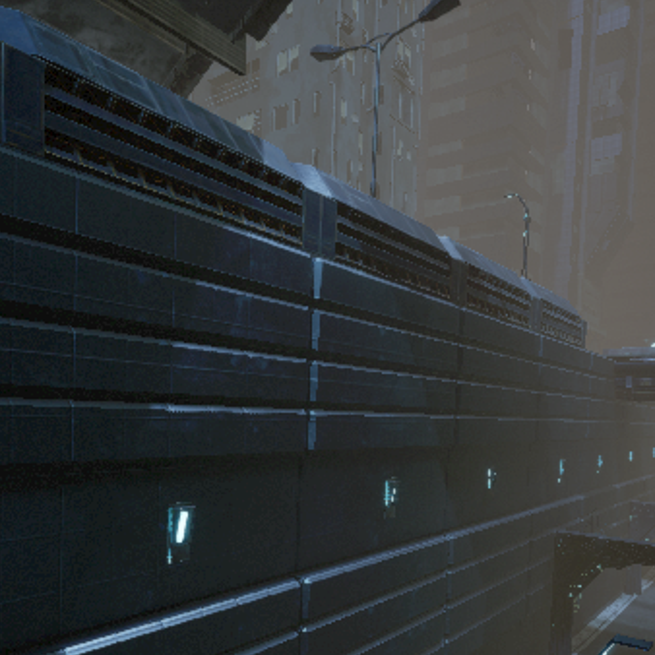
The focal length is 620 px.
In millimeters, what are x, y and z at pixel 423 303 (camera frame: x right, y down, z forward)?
(2249, -457, 14799)

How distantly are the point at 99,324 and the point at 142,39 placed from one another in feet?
31.7

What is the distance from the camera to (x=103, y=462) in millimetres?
7987

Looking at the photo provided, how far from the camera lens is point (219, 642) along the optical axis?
920 centimetres

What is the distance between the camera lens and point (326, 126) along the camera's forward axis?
35.8 meters

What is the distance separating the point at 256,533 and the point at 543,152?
63.1 metres

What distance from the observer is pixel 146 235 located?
8825 mm

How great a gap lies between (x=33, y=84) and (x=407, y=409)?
9.42 meters

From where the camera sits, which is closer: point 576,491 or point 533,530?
point 533,530

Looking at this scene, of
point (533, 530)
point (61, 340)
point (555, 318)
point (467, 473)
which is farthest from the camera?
point (555, 318)

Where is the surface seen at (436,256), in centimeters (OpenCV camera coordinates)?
(284, -169, 1663)

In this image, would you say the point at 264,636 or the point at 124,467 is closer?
the point at 124,467

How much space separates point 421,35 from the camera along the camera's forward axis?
47.5 m

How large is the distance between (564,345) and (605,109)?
51.9 m

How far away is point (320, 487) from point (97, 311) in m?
5.68

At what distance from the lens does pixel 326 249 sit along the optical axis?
12695 millimetres

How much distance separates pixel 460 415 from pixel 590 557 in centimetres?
966

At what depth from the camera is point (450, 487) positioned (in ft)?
52.7

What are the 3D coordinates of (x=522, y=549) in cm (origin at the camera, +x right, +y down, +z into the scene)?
(646, 735, 1949)

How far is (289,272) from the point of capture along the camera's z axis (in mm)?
11119

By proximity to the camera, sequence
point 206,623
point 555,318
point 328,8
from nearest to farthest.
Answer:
point 206,623, point 555,318, point 328,8

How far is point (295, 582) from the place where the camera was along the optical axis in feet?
35.5

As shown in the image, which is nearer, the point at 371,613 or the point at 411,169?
the point at 371,613
